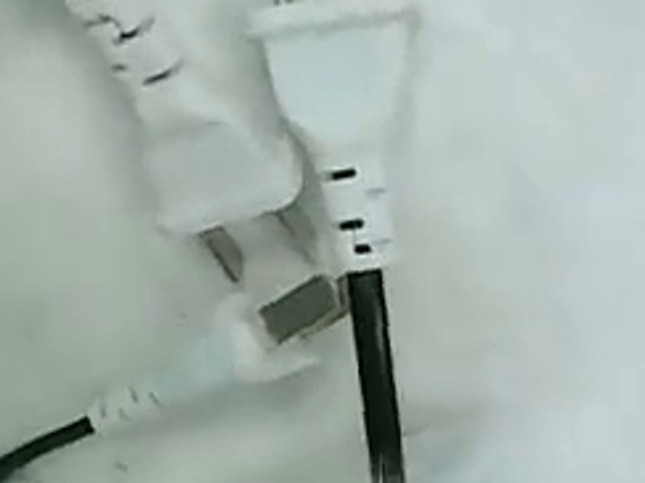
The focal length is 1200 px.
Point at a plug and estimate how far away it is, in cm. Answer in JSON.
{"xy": [341, 46], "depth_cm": 18.1}
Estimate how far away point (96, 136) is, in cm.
19.0
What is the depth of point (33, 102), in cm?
18.8
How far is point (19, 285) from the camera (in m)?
0.20
